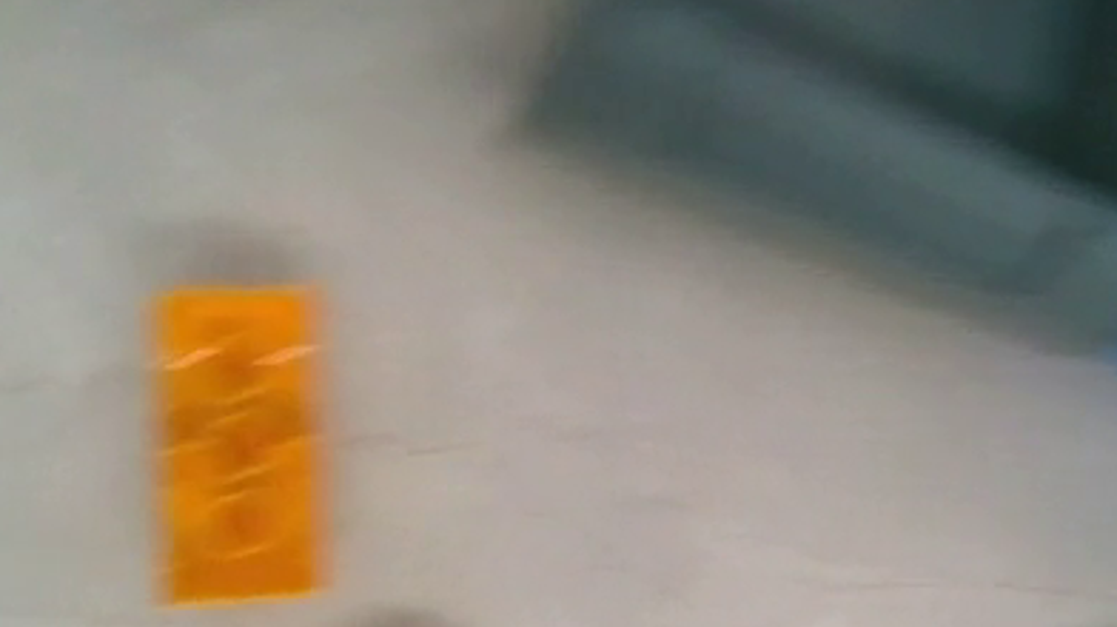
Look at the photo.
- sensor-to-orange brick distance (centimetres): 22.6
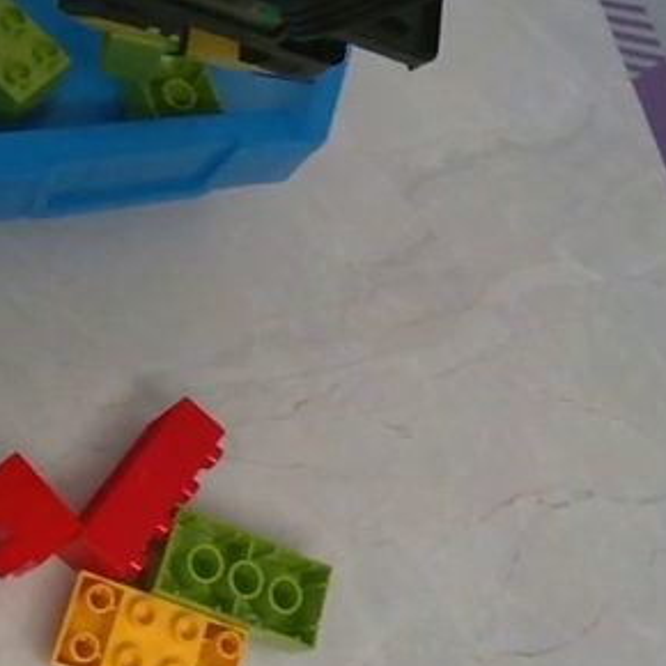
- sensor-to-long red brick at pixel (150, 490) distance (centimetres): 29.7
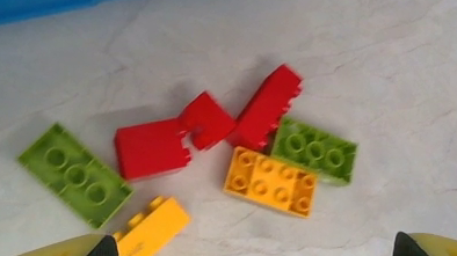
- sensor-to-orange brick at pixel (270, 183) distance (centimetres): 31.0
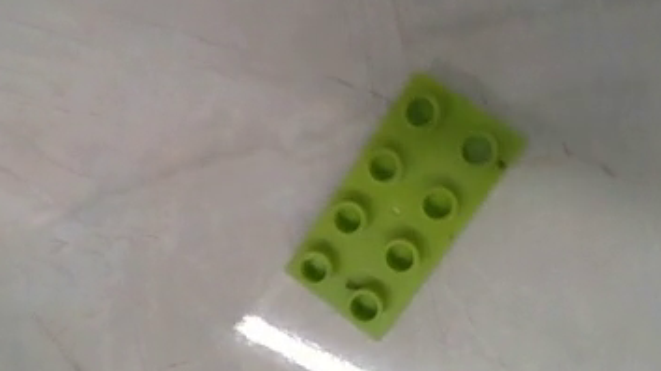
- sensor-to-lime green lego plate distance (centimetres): 18.4
